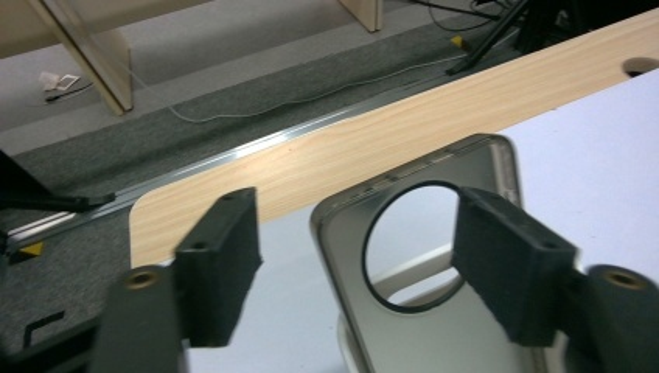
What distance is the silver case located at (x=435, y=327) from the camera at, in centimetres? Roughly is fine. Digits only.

14

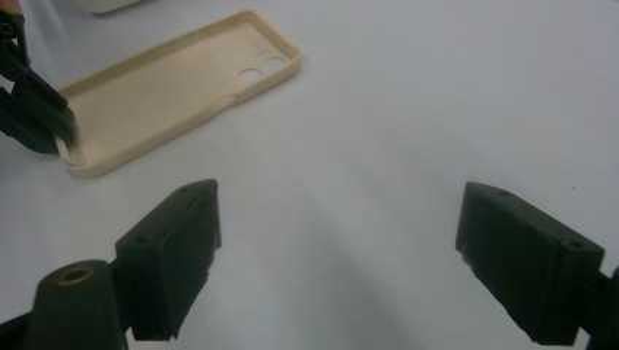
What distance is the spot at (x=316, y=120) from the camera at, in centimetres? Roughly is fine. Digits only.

21

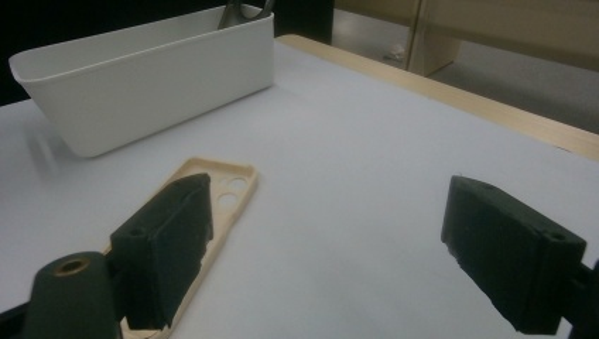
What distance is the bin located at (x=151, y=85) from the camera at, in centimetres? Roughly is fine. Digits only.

32

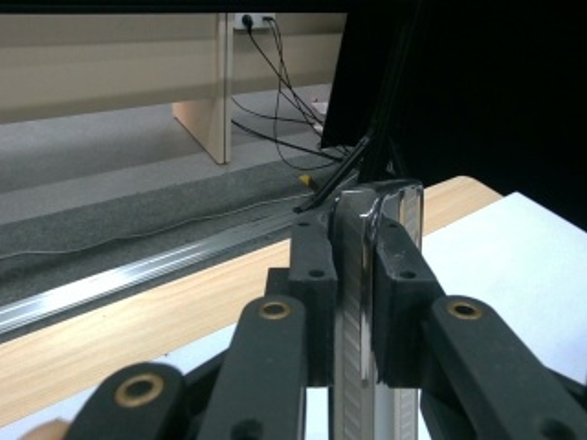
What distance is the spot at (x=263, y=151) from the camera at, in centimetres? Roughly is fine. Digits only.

200

